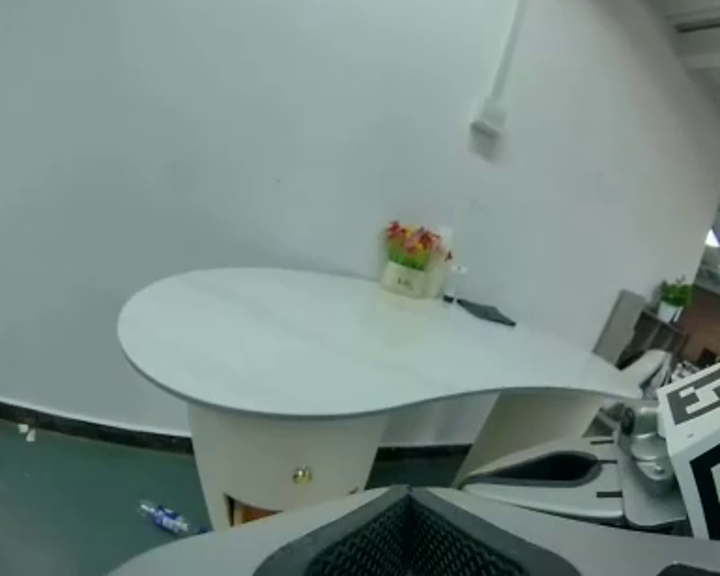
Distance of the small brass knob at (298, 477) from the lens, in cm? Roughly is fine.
approximately 33 cm
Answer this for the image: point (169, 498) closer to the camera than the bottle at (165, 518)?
no
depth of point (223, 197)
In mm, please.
approximately 711 mm
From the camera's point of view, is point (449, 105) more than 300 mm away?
yes
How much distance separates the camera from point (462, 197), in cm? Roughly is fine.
approximately 81 cm
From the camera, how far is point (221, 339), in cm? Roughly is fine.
approximately 32 cm
